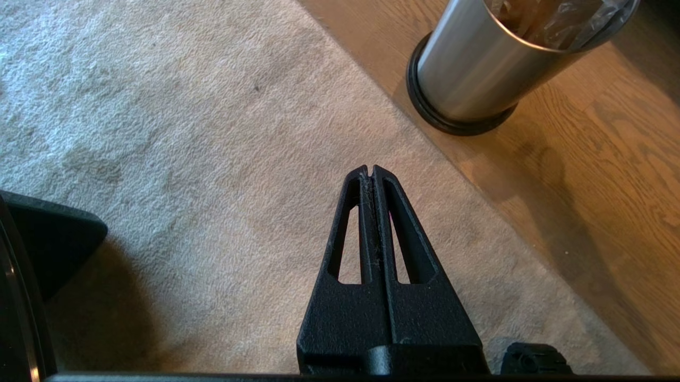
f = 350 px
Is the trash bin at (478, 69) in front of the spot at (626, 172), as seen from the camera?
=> yep
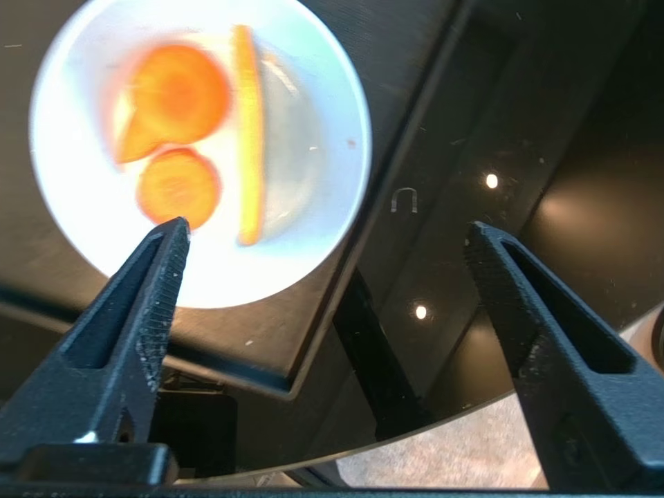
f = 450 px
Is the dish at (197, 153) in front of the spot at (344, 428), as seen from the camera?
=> yep
